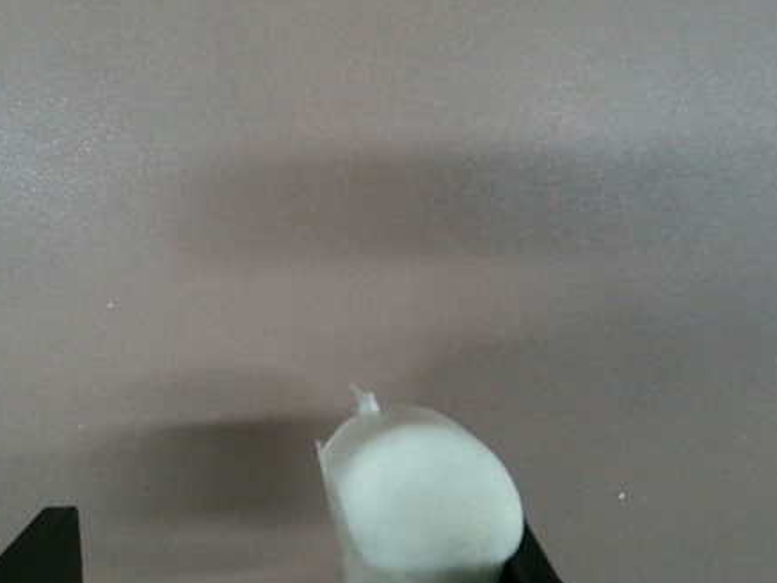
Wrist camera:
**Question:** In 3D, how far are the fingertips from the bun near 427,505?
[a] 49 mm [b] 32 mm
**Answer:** [a]

